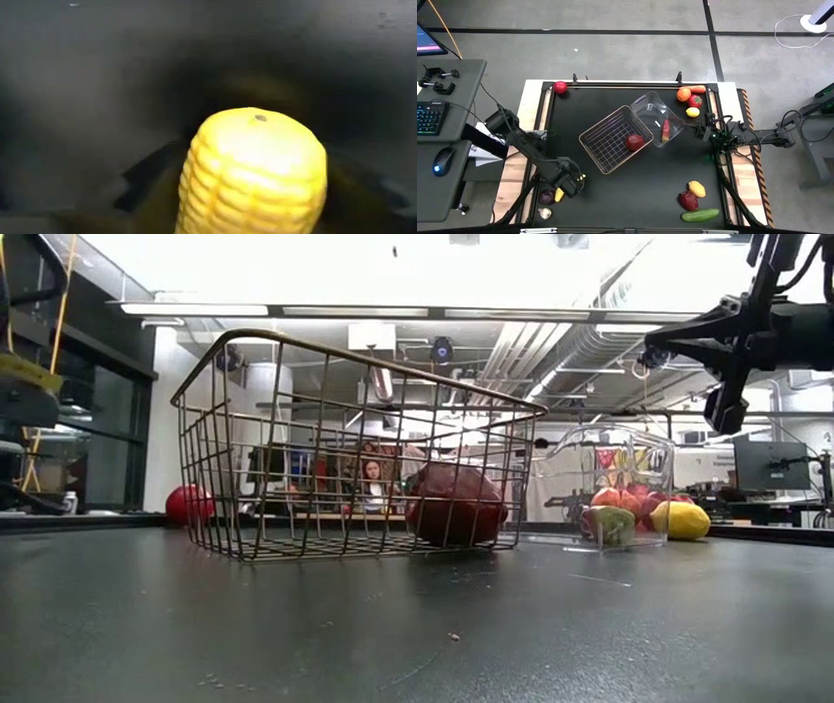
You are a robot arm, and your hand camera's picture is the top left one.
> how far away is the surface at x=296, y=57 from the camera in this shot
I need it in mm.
approx. 95 millimetres
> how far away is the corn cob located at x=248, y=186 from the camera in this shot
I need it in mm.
approx. 74 millimetres
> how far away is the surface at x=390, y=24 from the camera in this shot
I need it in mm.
approx. 86 millimetres
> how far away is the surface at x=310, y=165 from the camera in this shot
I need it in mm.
approx. 78 millimetres
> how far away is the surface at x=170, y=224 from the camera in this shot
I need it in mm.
approx. 84 millimetres
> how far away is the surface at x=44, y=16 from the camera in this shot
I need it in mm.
approx. 102 millimetres
